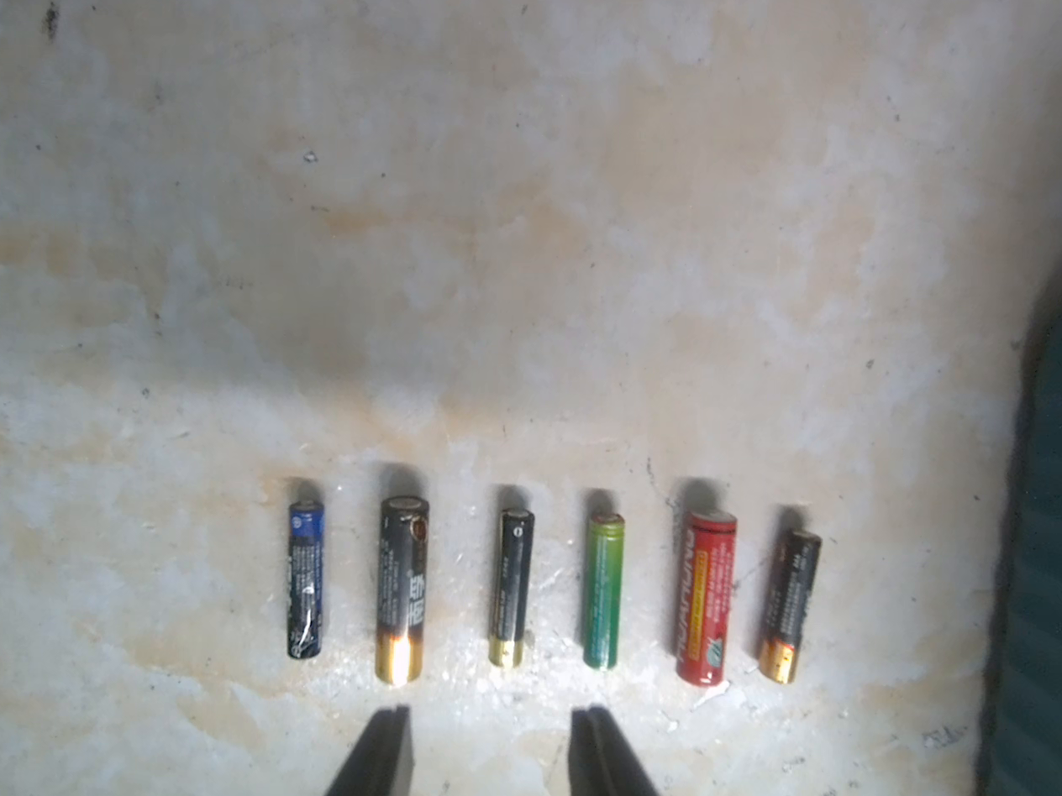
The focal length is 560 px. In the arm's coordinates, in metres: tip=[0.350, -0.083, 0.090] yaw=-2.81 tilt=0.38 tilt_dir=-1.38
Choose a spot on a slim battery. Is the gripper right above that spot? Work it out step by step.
Slim battery: pixel (517, 521)
Where the gripper would land: (492, 576)
Error right in the image: about 0.008 m
Error up in the image: about 0.016 m
Image right, in the arm's axes = (cos(yaw), sin(yaw)) = (cos(-2.81), sin(-2.81)) = (-0.946, -0.326)
Image up, in the arm's axes = (-sin(yaw), cos(yaw)) = (0.326, -0.946)
Move = error right * image right + error up * image up = 0.008 * (-0.946, -0.326) + 0.016 * (0.326, -0.946) = (-0.002, -0.018) m
Goal = tip + move = (0.350, -0.083) + (-0.002, -0.018) = (0.348, -0.101) m
Length of the move = sqrt((-0.002)^2 + (-0.018)^2) = 0.018 m
Lined up (within 0.02 m)? 0.018 < 0.02, so yes
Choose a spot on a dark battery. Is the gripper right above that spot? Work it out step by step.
Dark battery: pixel (404, 513)
Where the gripper would land: (492, 576)
Error right in the image: about -0.024 m
Error up in the image: about 0.020 m
Image right, in the arm's axes = (cos(yaw), sin(yaw)) = (cos(-2.81), sin(-2.81)) = (-0.946, -0.326)
Image up, in the arm's axes = (-sin(yaw), cos(yaw)) = (0.326, -0.946)
Move = error right * image right + error up * image up = -0.024 * (-0.946, -0.326) + 0.020 * (0.326, -0.946) = (0.029, -0.011) m
Goal = tip + move = (0.350, -0.083) + (0.029, -0.011) = (0.379, -0.094) m
Length of the move = sqrt(0.029^2 + (-0.011)^2) = 0.031 m
Lined up (within 0.02 m)? 0.031 >= 0.02, so no
